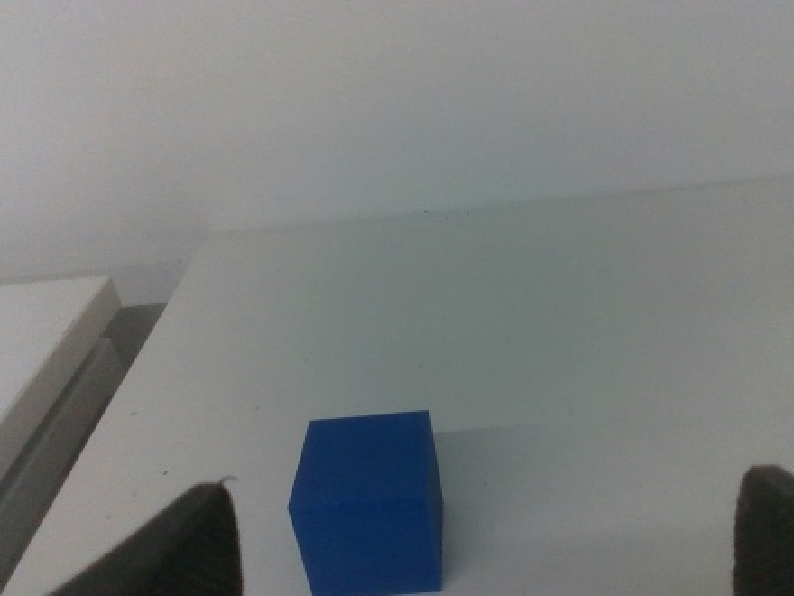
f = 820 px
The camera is 251 mm above the table.
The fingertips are 162 mm off the table.
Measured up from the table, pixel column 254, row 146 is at 65 mm.
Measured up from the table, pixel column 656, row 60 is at 97 mm.
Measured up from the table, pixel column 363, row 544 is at 32 mm.
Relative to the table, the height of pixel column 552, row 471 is 0 mm.
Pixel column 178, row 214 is 18 mm above the table.
